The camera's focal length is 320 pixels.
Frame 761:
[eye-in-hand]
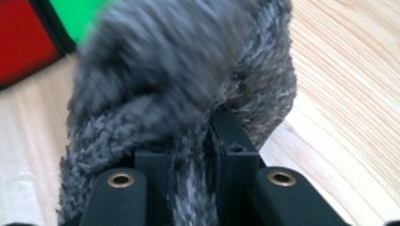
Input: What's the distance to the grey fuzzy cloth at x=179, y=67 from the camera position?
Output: Somewhere near 7.8 centimeters.
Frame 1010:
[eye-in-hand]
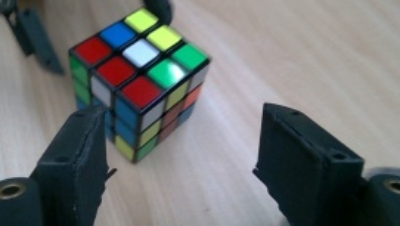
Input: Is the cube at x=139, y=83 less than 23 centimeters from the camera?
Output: yep
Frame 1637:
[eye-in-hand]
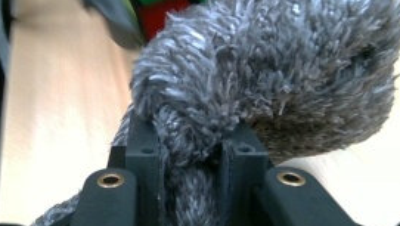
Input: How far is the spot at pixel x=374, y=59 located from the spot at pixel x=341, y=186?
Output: 10.9 centimeters
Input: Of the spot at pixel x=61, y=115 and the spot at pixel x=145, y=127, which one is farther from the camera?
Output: It would be the spot at pixel x=61, y=115.
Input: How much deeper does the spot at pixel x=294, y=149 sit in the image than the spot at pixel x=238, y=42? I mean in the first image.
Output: Something like 11.3 centimeters.
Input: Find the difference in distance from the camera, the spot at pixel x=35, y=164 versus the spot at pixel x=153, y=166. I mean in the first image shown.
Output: Looks like 10.0 centimeters.
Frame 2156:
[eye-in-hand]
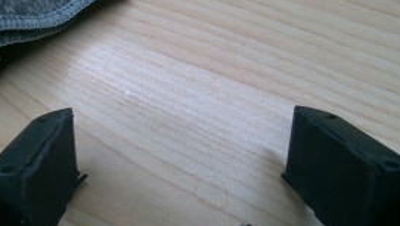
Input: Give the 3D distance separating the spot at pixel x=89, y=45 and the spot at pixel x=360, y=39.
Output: Roughly 11.5 centimeters.
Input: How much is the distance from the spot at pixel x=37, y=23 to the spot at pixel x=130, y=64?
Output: Roughly 3.8 centimeters.
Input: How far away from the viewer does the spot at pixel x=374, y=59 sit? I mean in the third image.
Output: Close to 9.6 centimeters.
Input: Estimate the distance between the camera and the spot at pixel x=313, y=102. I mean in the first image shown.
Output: Maybe 22.0 centimeters.
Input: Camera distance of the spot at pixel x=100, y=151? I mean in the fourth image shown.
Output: I'd say 10.7 centimeters.
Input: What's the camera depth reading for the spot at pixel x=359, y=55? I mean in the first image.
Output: I'd say 24.8 centimeters.
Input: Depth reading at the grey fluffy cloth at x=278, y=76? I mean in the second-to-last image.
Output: Around 8.9 centimeters.
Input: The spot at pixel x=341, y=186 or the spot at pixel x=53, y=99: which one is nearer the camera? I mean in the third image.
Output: The closer one is the spot at pixel x=341, y=186.
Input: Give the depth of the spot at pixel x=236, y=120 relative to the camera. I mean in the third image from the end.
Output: 23.0 centimeters, roughly.
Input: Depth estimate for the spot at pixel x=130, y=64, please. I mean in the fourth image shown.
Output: 12.5 centimeters from the camera.
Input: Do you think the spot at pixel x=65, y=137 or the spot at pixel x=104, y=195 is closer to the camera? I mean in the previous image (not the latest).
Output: The spot at pixel x=104, y=195 is nearer the lens.
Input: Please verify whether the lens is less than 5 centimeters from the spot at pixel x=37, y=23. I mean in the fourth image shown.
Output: nope
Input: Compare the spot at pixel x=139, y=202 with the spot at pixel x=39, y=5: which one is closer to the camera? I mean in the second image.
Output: I'd say the spot at pixel x=139, y=202.
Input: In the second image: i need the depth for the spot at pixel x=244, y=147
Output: Roughly 22.0 centimeters.
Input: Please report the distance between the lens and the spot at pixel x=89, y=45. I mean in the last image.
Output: The spot at pixel x=89, y=45 sits about 12.8 centimeters away.
